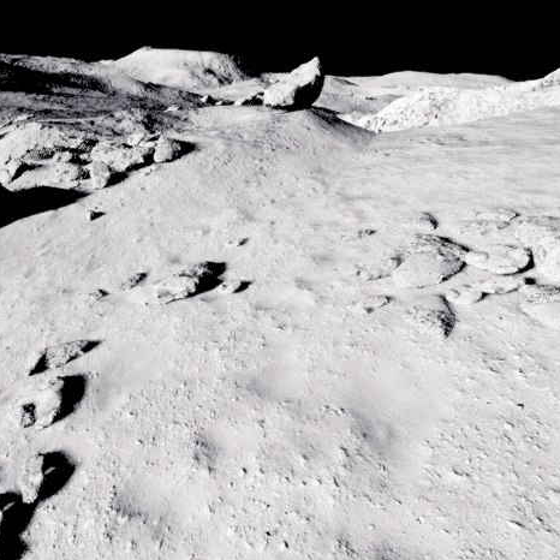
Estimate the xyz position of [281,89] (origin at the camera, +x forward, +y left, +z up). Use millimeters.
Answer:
(26748, 10, 12708)

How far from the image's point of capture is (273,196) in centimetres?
1369

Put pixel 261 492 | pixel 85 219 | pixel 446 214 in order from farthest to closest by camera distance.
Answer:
1. pixel 85 219
2. pixel 446 214
3. pixel 261 492

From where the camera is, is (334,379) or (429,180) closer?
(334,379)

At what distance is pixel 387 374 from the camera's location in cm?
533

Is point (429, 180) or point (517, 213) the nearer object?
point (517, 213)

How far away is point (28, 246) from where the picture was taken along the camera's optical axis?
41.8 feet

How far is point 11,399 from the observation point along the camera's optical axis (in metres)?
6.13

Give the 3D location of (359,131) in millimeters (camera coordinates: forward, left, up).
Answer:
(22139, -4271, 8082)

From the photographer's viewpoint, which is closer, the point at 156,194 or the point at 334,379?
the point at 334,379

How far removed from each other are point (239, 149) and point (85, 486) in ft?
54.9

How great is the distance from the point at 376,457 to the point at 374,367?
147 cm

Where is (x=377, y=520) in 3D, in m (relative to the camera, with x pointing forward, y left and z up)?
(3.66, -0.93, -2.32)

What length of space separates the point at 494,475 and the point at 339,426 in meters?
1.61

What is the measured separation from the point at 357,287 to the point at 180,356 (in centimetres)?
352

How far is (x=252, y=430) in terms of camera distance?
15.9 ft

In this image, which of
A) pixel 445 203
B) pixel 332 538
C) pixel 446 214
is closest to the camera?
pixel 332 538

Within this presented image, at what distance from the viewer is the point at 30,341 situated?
25.2ft

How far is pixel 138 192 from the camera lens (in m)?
15.6

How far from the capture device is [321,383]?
5.38 m

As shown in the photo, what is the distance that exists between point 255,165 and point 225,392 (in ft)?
43.2

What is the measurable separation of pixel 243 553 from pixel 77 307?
7151 mm

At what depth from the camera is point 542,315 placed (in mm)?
5662
